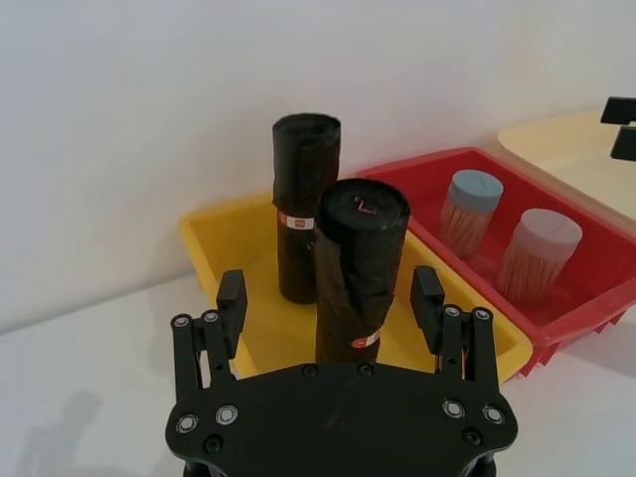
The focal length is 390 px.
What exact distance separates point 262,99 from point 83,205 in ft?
0.553

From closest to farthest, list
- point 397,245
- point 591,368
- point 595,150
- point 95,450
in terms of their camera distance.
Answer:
1. point 397,245
2. point 95,450
3. point 591,368
4. point 595,150

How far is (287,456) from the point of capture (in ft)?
0.303

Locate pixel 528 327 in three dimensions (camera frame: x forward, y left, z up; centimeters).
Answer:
(26.8, -14.6, -6.0)

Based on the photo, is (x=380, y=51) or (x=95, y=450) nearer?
(x=95, y=450)

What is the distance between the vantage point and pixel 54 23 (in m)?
0.236

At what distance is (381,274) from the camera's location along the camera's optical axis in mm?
206

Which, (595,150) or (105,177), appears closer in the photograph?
(105,177)

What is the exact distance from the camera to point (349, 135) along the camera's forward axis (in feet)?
1.313

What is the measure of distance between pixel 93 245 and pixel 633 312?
1.670 ft

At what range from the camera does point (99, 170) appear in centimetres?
30.1

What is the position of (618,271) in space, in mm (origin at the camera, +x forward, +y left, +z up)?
(359, -280, -30)

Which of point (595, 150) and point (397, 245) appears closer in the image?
point (397, 245)

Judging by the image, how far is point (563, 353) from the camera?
0.340 meters

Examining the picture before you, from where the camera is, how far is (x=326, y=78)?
35.0cm

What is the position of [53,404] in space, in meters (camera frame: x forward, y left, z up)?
(0.283, 0.193, -0.121)

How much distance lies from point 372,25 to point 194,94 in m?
0.170

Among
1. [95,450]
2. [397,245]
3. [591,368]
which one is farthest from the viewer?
[591,368]

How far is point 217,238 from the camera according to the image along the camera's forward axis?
1.208 feet

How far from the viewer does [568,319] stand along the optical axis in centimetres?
27.7

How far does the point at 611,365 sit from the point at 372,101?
32.1 cm

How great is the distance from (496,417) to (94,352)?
1.048ft

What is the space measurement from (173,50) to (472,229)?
314mm
